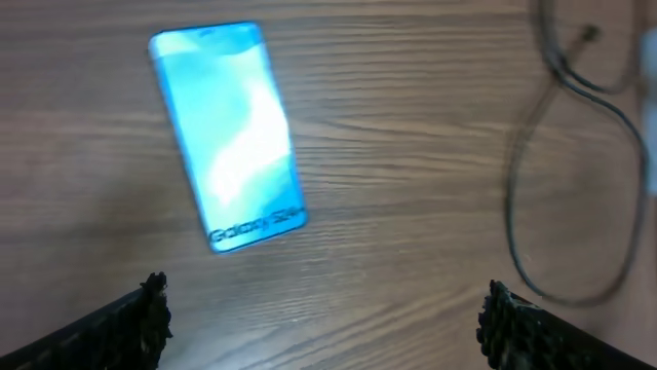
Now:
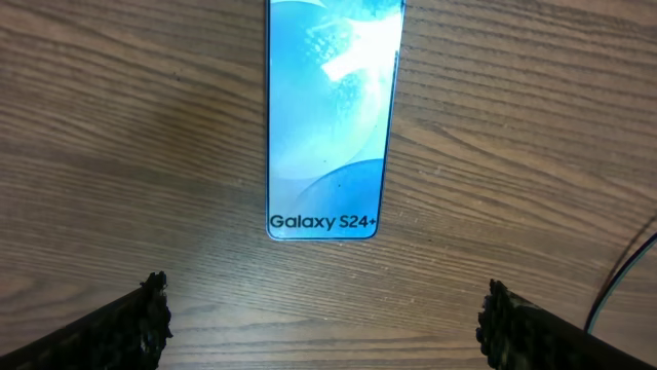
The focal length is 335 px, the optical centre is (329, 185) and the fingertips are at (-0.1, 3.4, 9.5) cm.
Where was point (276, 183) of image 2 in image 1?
[205, 200]
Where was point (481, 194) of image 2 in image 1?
[380, 163]
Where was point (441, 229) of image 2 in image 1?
[362, 202]
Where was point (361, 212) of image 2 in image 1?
[287, 204]
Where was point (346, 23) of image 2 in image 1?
[225, 60]
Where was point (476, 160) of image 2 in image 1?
[363, 137]
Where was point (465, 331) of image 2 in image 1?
[422, 288]
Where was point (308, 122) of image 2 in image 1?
[216, 141]
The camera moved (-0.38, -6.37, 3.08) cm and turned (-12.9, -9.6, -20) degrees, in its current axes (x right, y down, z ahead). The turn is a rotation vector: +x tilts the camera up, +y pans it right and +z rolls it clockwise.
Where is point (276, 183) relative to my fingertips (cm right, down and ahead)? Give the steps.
Match in image 1: (205, 200)
Lens distortion: small
With the camera's turn undone = (205, 200) rotated by (12.9, 9.6, 20) degrees = (277, 93)
Parallax in y = 93 - 183 = -90 px
Pixels from centre = 93 - 185 = -92 px
Depth = (focal length * move down - pixels from centre * move ahead) / parallax = (335 * (-6.37) - (-92) * 3.08) / (-90) = (-2133.95 - (-283.36)) / (-90) = -1850.59 / (-90) = 20.6 cm
Right of the camera = (x - centre x) * depth / focal length = (276 - 329) * 20.6 / 335 = -3.3 cm
Down from the camera = (y - centre y) * depth / focal length = (183 - 185) * 20.6 / 335 = -0.1 cm
Offset = (right, down, depth) - fingertips = (-3.3, -0.1, 20.6) - (-0.1, 3.4, 9.5) = (-3.2, -3.5, 11.1) cm
If I closed now, would that point be between the fingertips? no
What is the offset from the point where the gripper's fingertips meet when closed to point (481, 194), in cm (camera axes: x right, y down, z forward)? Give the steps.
Match in image 1: (380, 163)
Lens distortion: small
With the camera's turn undone = (380, 163) rotated by (12.9, 9.6, 20) degrees = (460, 115)
Parallax in y = 115 - 194 = -79 px
Pixels from centre = 115 - 185 = -70 px
Depth = (focal length * move down - pixels from centre * move ahead) / parallax = (335 * (-6.37) - (-70) * 3.08) / (-79) = (-2133.95 - (-215.6)) / (-79) = -1918.35 / (-79) = 24.3 cm
Right of the camera = (x - centre x) * depth / focal length = (481 - 329) * 24.3 / 335 = 11.0 cm
Down from the camera = (y - centre y) * depth / focal length = (194 - 185) * 24.3 / 335 = 0.7 cm
Offset = (right, down, depth) - fingertips = (11.0, 0.7, 24.3) - (-0.1, 3.4, 9.5) = (11.1, -2.7, 14.8) cm
If I closed now, would that point be between the fingertips? no
